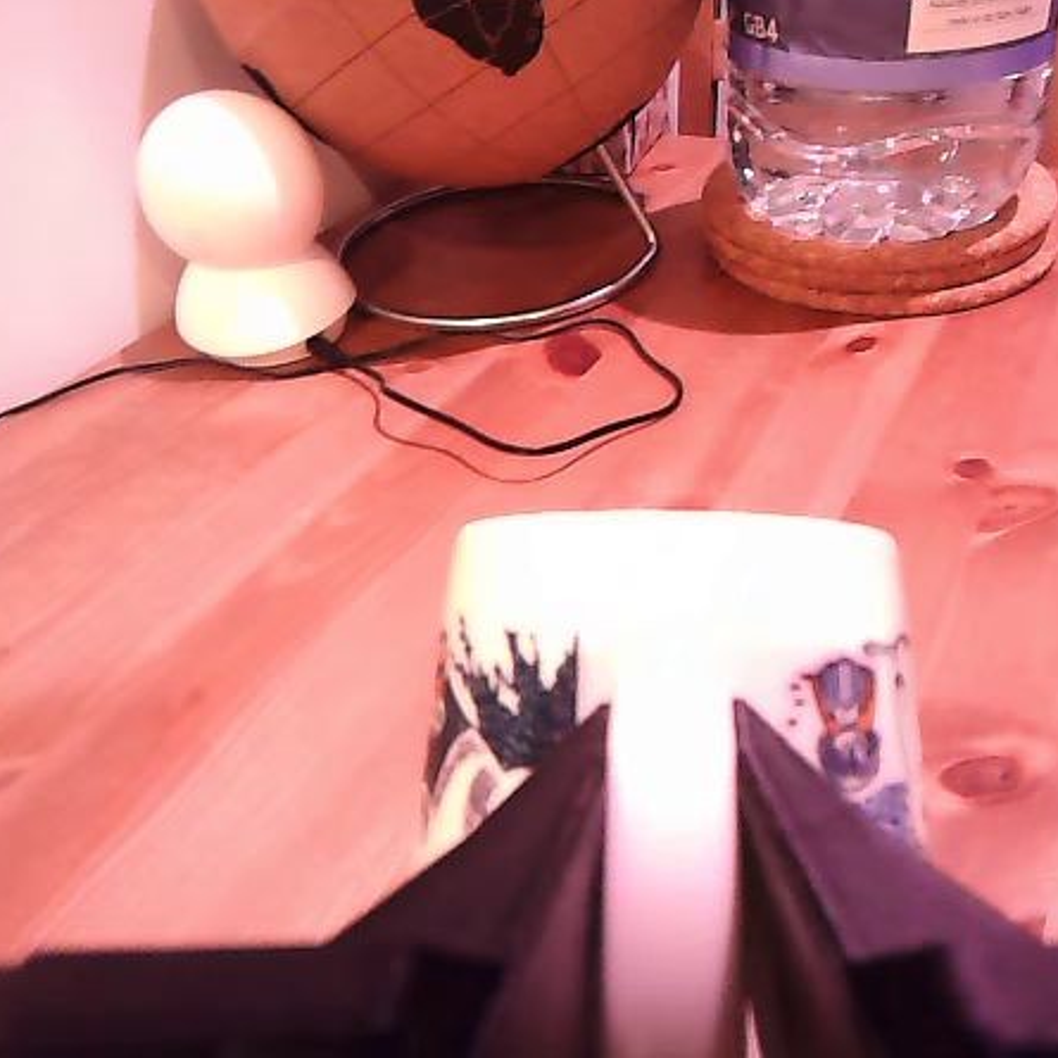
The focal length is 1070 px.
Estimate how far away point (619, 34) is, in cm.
47.1
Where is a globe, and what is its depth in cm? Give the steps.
Pixel: (452, 48)
Edges: (231, 51), (678, 51)
Apparent span = 678 - 231 = 447 px
Real span ≈ 20.1 cm
Depth = focal length · real span / apparent span = 1070 · 20.1 / 447 = 48.1 cm
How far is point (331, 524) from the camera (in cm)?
42.3
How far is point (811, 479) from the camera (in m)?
0.430
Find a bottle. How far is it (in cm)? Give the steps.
Pixel: (890, 36)
Edges: (728, 80), (1049, 80)
Apparent span = 1049 - 728 = 321 px
Real span ≈ 14.7 cm
Depth = focal length · real span / apparent span = 1070 · 14.7 / 321 = 49.0 cm
